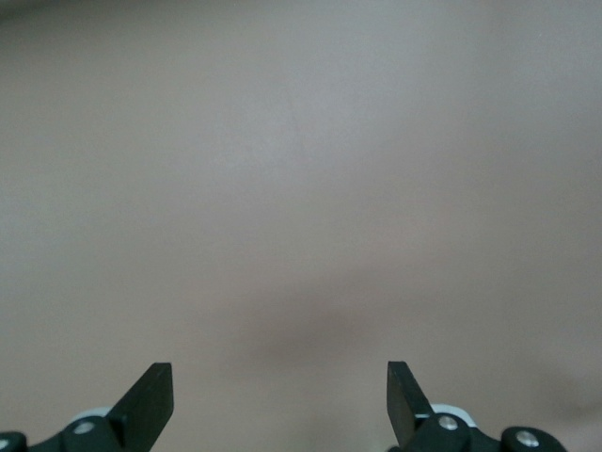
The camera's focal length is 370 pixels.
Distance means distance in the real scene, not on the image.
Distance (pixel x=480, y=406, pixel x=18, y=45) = 96.7 centimeters
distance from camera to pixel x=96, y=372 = 62.8 centimeters
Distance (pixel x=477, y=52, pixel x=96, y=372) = 82.7 centimeters
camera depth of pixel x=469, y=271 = 60.7 centimeters
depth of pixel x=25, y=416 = 63.7 centimeters
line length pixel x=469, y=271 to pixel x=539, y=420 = 29.9 centimeters
